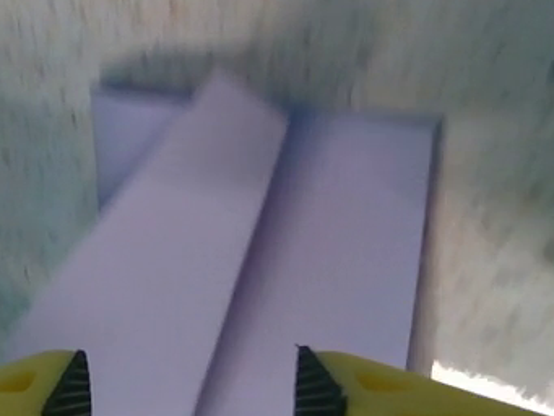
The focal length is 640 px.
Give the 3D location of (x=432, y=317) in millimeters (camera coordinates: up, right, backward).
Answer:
(-21, 30, -133)

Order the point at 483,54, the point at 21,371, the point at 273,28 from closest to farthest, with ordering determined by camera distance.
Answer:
the point at 21,371 → the point at 483,54 → the point at 273,28

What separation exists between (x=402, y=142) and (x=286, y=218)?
3.4 cm

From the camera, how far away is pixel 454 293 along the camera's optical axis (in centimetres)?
12.9

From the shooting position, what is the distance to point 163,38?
0.156m

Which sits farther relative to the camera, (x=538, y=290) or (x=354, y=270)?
(x=354, y=270)

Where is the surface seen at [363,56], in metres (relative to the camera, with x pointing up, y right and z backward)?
(0.030, 0.017, -0.127)

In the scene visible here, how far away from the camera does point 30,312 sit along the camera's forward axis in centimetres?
22.1

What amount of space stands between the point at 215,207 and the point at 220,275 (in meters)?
0.018

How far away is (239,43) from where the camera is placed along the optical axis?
0.143m

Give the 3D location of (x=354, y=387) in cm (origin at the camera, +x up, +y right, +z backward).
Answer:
(-2.1, 0.9, -8.0)

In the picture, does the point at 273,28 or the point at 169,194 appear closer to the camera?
the point at 273,28

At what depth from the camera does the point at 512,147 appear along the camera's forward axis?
116 millimetres

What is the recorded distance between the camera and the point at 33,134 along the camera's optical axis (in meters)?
0.200

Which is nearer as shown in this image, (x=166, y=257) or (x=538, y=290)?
(x=538, y=290)

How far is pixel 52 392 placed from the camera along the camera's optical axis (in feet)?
0.243

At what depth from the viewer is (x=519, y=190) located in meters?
0.117

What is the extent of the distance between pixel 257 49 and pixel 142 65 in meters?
0.038

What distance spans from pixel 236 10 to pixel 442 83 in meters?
0.050

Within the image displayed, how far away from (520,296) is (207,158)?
74 millimetres

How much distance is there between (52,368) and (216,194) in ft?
0.264

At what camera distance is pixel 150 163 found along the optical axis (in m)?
0.167

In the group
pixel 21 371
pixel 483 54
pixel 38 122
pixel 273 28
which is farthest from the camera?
pixel 38 122
